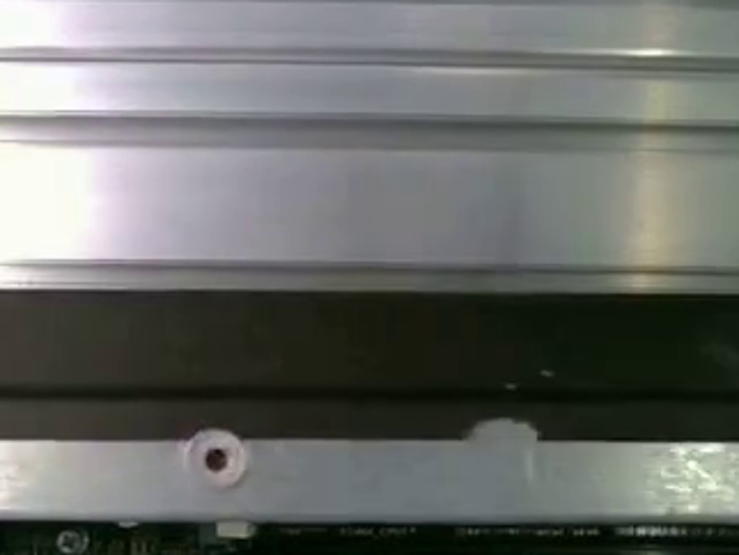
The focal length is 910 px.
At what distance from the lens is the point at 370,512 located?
0.072 meters

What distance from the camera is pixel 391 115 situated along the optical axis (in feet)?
0.822

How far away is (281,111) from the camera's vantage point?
0.811ft

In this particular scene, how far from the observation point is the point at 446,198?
0.253 metres

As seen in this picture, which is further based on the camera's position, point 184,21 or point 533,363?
point 184,21

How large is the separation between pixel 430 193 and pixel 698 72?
0.080m

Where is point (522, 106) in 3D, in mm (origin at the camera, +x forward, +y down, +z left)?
(254, -46, -41)

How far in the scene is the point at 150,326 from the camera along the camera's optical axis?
0.229 ft

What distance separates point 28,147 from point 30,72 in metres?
0.020

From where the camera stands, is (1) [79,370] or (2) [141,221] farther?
(2) [141,221]

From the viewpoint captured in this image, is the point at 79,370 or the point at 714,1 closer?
the point at 79,370

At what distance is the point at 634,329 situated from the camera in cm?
7.3

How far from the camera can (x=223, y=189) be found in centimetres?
24.6

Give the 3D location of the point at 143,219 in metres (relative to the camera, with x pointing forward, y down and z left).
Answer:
(0.243, -0.016, 0.061)

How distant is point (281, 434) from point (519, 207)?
0.629ft

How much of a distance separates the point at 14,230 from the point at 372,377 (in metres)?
0.194

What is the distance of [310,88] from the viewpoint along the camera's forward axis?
24.9 centimetres

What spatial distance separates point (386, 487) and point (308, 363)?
1.2 cm

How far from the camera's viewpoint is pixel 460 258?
0.251 metres

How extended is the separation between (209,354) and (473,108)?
194 mm

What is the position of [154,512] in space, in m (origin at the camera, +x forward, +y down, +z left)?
(0.070, 0.019, 0.017)
